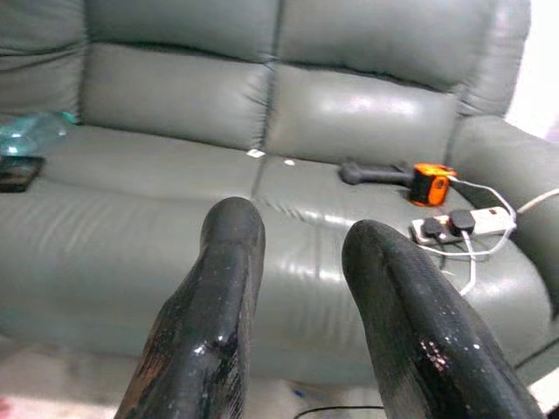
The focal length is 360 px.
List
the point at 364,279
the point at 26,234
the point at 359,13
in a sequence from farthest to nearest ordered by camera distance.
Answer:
the point at 359,13 → the point at 26,234 → the point at 364,279

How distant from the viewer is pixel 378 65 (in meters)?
0.934

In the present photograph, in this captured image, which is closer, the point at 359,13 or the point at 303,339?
the point at 303,339

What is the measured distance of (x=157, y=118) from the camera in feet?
3.023

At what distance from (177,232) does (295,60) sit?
58.7 centimetres

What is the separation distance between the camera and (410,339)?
6.1cm

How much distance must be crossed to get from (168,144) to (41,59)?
389 millimetres

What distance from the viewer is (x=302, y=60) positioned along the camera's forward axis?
943 mm

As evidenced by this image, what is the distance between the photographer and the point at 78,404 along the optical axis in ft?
2.536

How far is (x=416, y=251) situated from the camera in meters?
0.075

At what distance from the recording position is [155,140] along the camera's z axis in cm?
91.3

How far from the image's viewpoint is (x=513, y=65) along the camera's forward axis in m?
0.988

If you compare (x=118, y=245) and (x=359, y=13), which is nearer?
(x=118, y=245)

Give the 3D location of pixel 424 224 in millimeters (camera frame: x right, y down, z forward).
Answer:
(291, 32, 732)

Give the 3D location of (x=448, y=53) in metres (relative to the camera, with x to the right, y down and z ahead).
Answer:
(0.427, -0.402, 0.912)

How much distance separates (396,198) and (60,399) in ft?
2.891

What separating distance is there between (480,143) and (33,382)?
3.984ft

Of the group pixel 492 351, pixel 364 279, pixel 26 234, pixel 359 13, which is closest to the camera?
pixel 492 351

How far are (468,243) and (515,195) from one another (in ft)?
0.612

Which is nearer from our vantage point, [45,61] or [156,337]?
[156,337]

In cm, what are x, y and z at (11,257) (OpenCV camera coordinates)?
(-44.0, 7.8, 57.4)

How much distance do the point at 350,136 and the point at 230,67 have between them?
0.368 metres

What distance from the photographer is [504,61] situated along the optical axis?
0.975m
